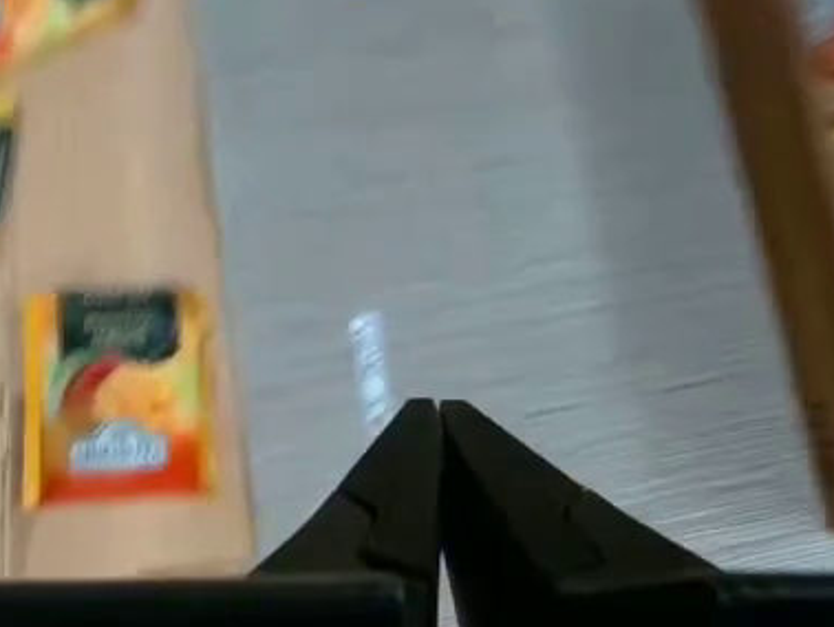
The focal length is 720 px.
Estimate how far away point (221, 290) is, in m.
0.269
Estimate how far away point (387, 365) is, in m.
0.269
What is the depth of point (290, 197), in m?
0.278
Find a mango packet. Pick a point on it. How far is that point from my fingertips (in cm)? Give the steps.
Where the fingertips would meet: at (448, 425), depth ≈ 10.9 cm
Mango packet: at (118, 422), depth ≈ 25.2 cm
Ahead = object depth − fingertip depth = 25.2 − 10.9 = 14.3 cm
Right of the fingertips ≈ -10.2 cm
Down from the fingertips ≈ 2.3 cm
Straight-line distance = √(ahead² + right² + down²) = √(14.3² + (-10.2)² + 2.3²) = 17.7 cm
